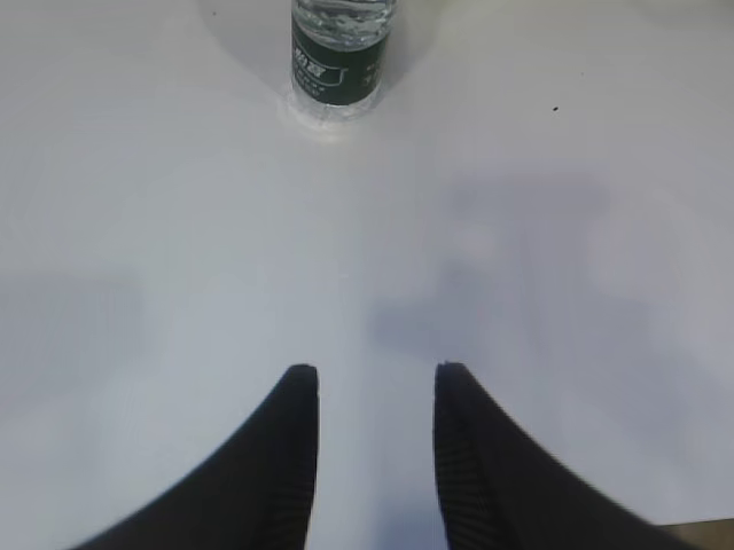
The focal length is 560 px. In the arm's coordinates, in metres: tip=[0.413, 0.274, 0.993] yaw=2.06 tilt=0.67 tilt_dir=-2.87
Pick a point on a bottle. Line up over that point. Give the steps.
Bottle: pixel (340, 34)
Spot straight below the gripper: (309, 415)
Offset right in the picture ≈ 0.004 m
Offset up in the picture ≈ 0.194 m
Picture right, in the arm's axes = (cos(yaw), sin(yaw)) = (cos(2.06), sin(2.06)) = (-0.470, 0.883)
Picture up, in the arm's axes = (-sin(yaw), cos(yaw)) = (-0.883, -0.470)
Move = offset right × picture right + offset up × picture up = 0.004 × (-0.470, 0.883) + 0.194 × (-0.883, -0.470) = (-0.173, -0.088) m
New position = tip + move = (0.413, 0.274) + (-0.173, -0.088) = (0.240, 0.186) m
Distance to move = √((-0.173)² + (-0.088)²) = 0.194 m
Lined up to begin with (within 0.02 m)? 0.194 ≥ 0.02, so no
